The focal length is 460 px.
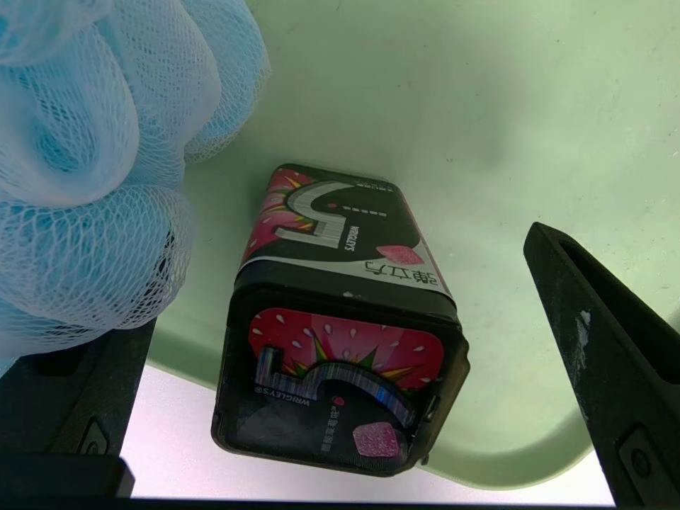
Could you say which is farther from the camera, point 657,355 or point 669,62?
point 669,62

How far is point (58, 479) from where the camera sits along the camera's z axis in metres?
0.05

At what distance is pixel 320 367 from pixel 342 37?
97mm

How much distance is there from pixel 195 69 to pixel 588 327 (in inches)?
3.44

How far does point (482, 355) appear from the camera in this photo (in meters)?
0.18

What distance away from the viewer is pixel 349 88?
139mm

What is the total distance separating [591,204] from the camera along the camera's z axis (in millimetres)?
158

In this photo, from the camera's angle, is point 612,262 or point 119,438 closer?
point 119,438

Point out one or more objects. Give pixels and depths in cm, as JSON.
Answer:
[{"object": "gum box", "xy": [339, 319], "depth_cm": 7.8}]

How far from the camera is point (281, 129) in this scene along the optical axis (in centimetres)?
14.3

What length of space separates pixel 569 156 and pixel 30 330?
0.500ft

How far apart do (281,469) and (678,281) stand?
0.18 meters

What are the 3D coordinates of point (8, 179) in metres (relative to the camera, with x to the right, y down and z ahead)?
(-0.044, -0.010, 0.057)

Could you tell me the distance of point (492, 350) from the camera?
0.18 m

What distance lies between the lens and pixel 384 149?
0.15 metres

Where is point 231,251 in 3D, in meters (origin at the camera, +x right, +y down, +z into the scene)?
(-0.039, -0.001, 0.161)

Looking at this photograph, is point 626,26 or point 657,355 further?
point 626,26

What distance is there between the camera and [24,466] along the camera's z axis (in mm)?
53
